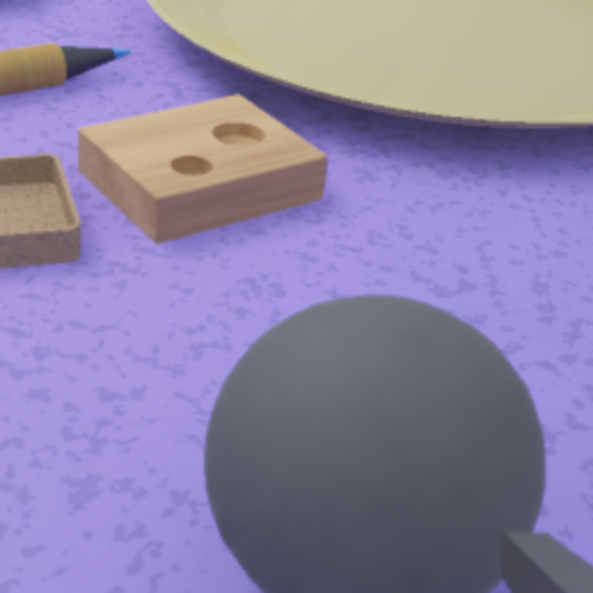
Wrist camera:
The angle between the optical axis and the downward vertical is 56 degrees.
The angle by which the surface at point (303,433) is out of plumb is 40 degrees.
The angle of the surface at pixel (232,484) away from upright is 12 degrees.
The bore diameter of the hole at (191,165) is 1.4 centimeters.
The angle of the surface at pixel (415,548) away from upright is 14 degrees.
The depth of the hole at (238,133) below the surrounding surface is 0.5 centimeters.
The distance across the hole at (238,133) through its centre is 1.9 centimeters.
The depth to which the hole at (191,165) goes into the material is 0.6 centimeters.
